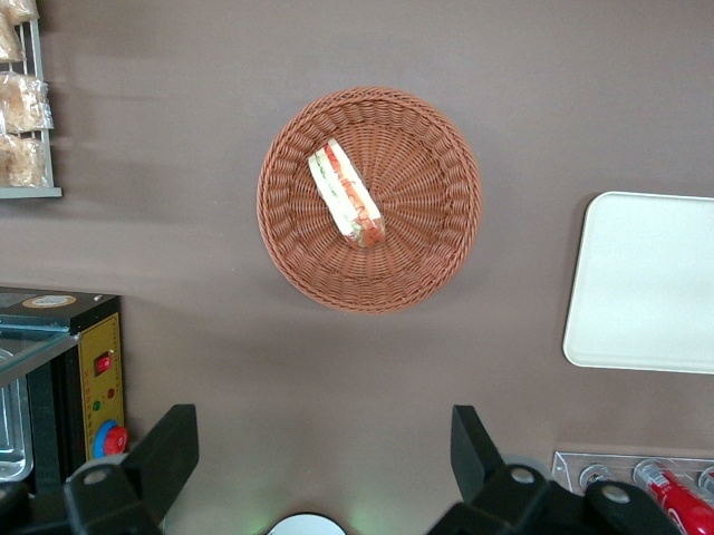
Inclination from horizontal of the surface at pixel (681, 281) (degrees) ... 0°
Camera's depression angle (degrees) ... 78°
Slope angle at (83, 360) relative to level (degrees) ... 88°
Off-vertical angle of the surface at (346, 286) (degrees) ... 38°
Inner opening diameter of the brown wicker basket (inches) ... 10.9in
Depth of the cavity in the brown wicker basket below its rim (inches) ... 1.8in
